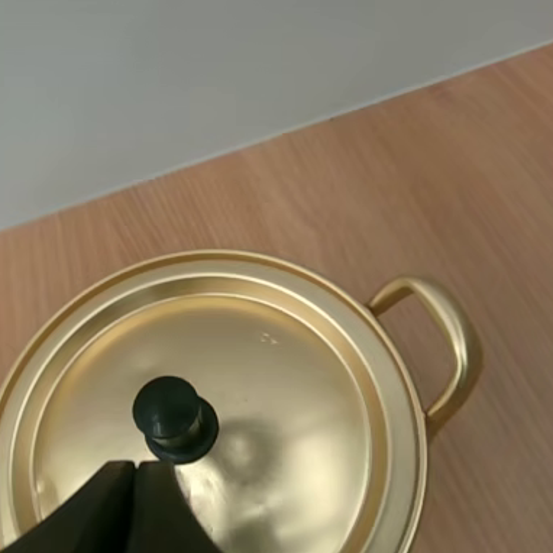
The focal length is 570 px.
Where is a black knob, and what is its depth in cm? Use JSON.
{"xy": [172, 417], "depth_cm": 18.8}
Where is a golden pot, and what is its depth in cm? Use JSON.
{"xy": [419, 448], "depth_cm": 19.0}
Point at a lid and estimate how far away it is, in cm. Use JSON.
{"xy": [306, 414], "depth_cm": 20.9}
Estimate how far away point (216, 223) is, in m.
0.345
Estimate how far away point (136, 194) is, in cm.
37.0
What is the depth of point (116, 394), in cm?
23.3
